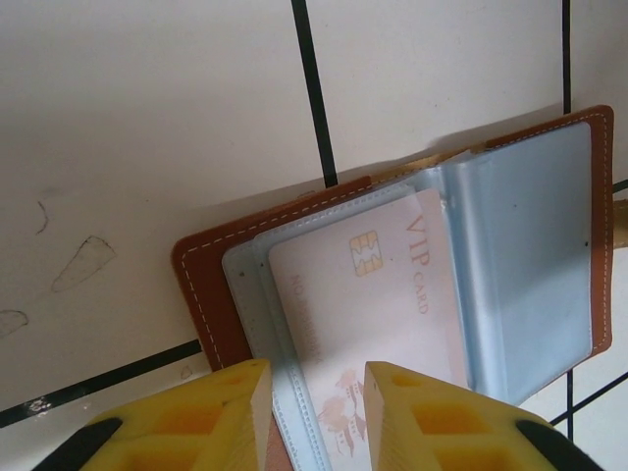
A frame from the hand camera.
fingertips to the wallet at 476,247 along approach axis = 3.8 centimeters
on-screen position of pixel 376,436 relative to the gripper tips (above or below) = below
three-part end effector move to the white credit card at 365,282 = 1.3 centimeters to the right / 1.3 centimeters up / 2.3 centimeters forward
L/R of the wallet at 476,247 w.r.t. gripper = right
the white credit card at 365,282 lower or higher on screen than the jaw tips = higher
